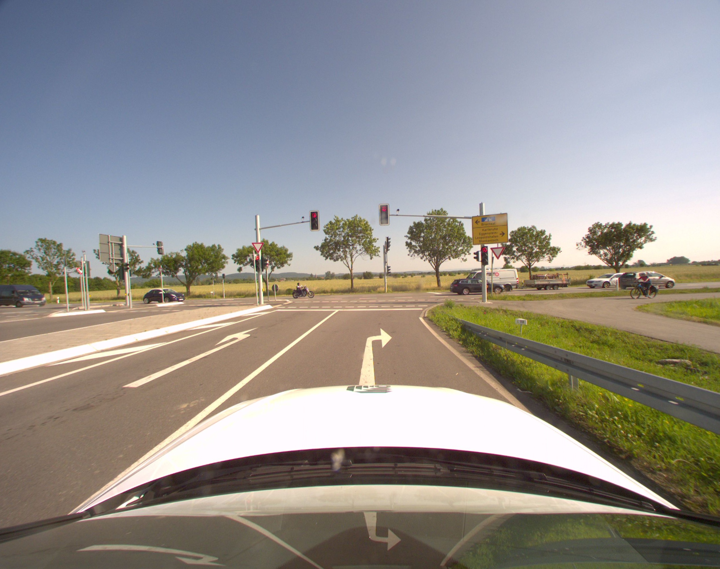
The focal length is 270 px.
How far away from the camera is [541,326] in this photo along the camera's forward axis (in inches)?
384

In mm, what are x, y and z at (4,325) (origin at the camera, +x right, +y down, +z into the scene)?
(-14899, 1729, 11127)

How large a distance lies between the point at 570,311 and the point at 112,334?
17.6 m

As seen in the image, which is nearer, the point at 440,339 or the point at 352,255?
the point at 440,339

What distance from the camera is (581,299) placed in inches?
712

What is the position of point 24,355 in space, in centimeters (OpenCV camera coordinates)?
(-669, 140, 530)

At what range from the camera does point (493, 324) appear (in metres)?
8.23

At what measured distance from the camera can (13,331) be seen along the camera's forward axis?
31.2 ft

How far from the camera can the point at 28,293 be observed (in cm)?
3152

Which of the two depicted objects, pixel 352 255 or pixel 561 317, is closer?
pixel 561 317

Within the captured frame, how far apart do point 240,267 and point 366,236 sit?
2147 cm

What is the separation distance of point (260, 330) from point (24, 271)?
8229 cm

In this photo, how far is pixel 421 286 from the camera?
4671cm

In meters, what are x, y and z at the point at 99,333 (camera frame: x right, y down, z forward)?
(-7.42, 1.41, 7.53)

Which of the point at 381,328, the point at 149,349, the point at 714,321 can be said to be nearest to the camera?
the point at 149,349

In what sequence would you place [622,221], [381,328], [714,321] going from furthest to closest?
[622,221] > [714,321] > [381,328]

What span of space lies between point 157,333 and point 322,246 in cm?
3535

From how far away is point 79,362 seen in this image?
5248 mm

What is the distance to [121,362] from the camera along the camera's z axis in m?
5.27

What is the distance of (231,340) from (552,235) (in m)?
49.5

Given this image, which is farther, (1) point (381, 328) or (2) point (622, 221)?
(2) point (622, 221)

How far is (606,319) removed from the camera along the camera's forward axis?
34.8 feet

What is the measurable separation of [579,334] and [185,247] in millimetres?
56330
